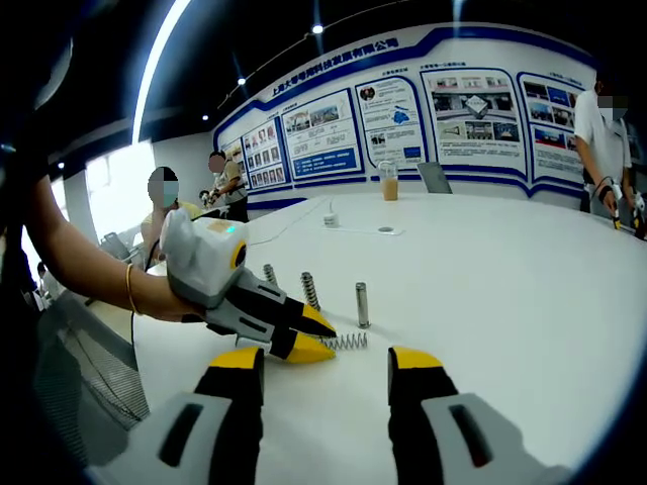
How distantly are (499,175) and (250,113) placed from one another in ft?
12.303

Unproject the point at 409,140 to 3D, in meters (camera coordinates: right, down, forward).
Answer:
(0.843, -1.112, 1.848)

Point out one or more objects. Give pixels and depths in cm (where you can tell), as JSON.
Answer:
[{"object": "wall display boards", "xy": [405, 116], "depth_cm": 174.3}, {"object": "headline", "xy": [332, 62]}]

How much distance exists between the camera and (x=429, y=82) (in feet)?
4.614

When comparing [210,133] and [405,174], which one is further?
[210,133]

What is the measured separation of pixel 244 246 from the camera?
17.6cm

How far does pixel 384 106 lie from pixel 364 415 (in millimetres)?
2425

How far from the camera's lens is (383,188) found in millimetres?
878

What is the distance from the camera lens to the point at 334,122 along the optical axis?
2.249 meters

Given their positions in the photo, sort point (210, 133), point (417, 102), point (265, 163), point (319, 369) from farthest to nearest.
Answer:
point (210, 133) → point (265, 163) → point (417, 102) → point (319, 369)

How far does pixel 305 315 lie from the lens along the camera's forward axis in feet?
0.718

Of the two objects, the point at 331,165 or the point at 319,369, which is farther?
the point at 331,165

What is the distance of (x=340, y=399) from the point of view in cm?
15.4

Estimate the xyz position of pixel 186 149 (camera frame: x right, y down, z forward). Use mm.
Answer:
(-3162, -2272, 3616)

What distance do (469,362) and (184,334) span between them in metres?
0.375

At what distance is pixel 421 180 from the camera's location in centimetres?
198.1

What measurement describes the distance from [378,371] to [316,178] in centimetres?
283.5

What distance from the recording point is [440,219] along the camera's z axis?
55.7 cm
